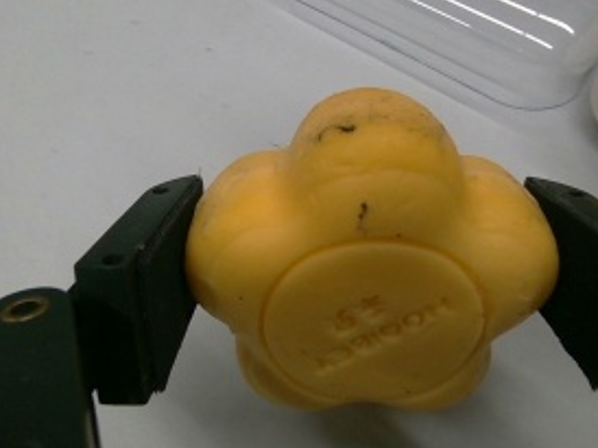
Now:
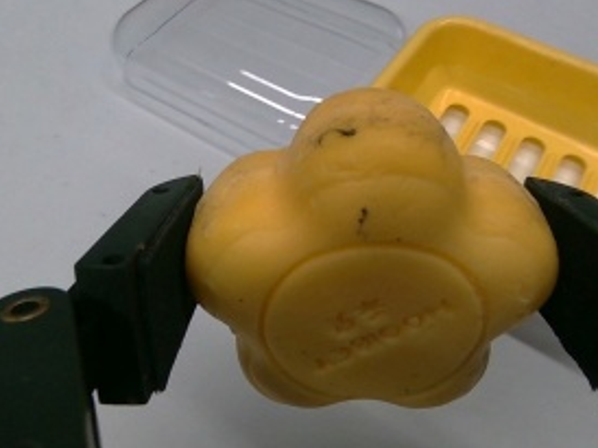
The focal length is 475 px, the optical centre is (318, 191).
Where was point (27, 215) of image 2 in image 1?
[182, 137]
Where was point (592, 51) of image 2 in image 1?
out of view
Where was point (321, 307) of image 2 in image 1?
moved
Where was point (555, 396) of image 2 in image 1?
out of view
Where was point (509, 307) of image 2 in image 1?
on the gripper
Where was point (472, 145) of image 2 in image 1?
out of view
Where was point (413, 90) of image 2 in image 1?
out of view
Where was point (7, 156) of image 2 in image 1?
[153, 67]
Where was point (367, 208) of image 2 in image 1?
moved
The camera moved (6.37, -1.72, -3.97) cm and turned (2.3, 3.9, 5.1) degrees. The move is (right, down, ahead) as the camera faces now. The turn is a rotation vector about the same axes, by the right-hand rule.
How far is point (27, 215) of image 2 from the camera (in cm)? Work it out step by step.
Match in image 1: (182, 137)
Lens distortion: small
With the camera's turn undone = (182, 137) rotated by (-2.3, -3.9, -5.1) degrees = (143, 169)
Parallax in x = 143 - 27 = 116 px
Pixels from centre = 143 - 318 = -175 px
Depth = (focal length * move right - pixels from centre * move ahead) / parallax = (475 * 6.37 - (-175) * (-3.97)) / 116 = (3025.75 - 694.75) / 116 = 2331 / 116 = 20.1 cm
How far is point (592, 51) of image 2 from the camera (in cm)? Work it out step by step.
Match in image 1: out of view, so can't triangulate
Estimated depth: about 24.6 cm
